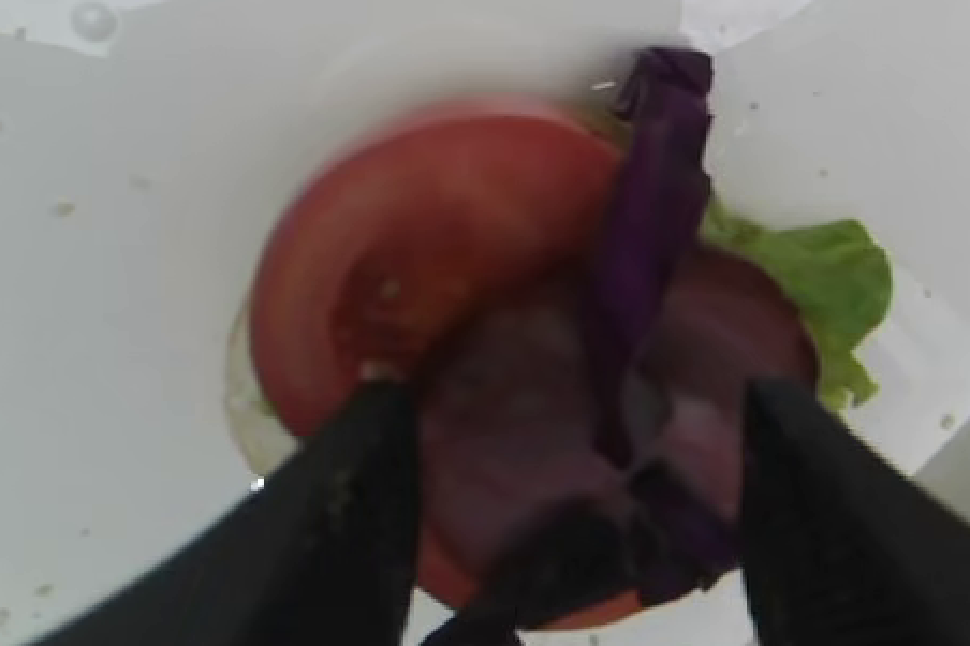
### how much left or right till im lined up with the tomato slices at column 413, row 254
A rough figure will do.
Close to 2 cm left.

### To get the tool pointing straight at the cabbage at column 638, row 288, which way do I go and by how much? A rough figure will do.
Approximately 1 cm right and 1 cm up.

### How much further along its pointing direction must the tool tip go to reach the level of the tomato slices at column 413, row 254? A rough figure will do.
Estimated 3 cm.

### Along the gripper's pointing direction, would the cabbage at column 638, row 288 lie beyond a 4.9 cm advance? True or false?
false

